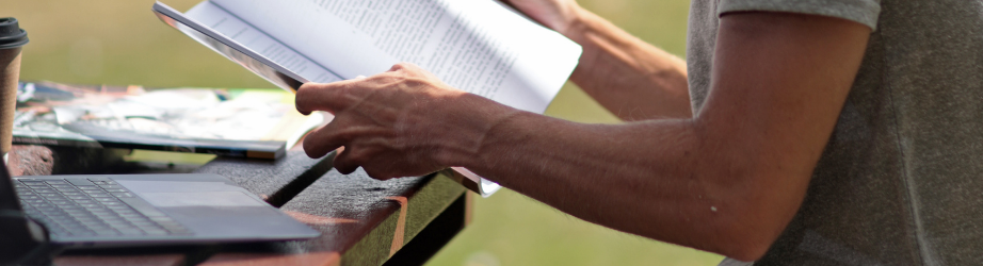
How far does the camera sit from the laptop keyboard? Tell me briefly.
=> It's roughly 93.9 cm from the lens.
